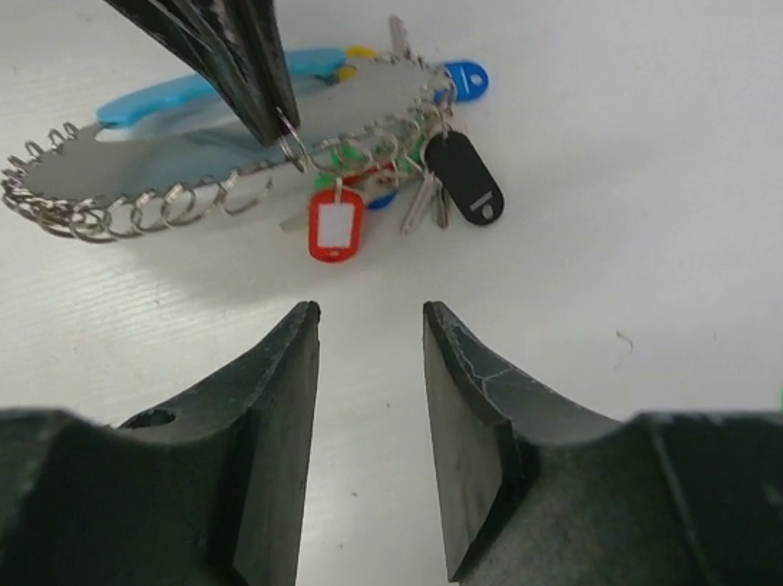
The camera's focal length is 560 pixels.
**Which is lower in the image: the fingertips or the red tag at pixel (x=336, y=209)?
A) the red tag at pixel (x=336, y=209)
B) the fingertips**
B

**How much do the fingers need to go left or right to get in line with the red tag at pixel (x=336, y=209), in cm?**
Left 1.5 cm.

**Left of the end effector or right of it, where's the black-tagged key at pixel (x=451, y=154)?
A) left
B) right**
B

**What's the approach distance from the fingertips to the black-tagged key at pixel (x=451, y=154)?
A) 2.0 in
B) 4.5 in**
B

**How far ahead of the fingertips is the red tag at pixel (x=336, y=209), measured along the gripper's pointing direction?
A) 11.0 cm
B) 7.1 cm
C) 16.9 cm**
B

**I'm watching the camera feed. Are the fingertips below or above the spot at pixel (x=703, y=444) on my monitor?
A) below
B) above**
B

